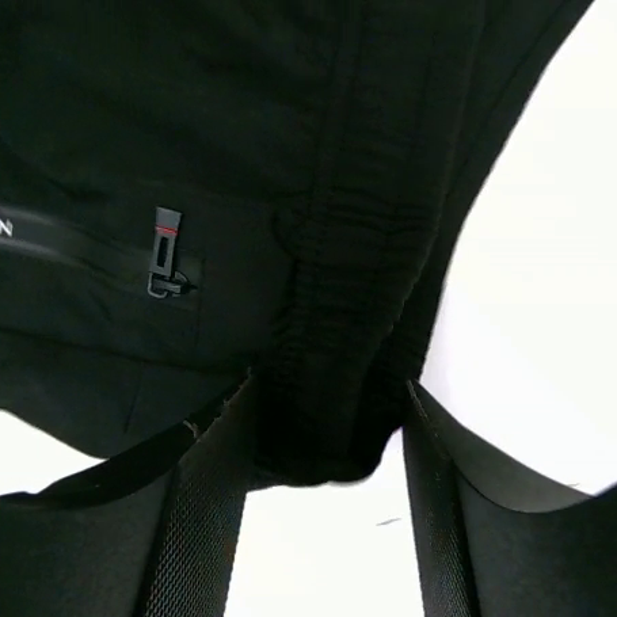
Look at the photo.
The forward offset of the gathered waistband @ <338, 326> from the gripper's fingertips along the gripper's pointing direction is 20 millimeters.
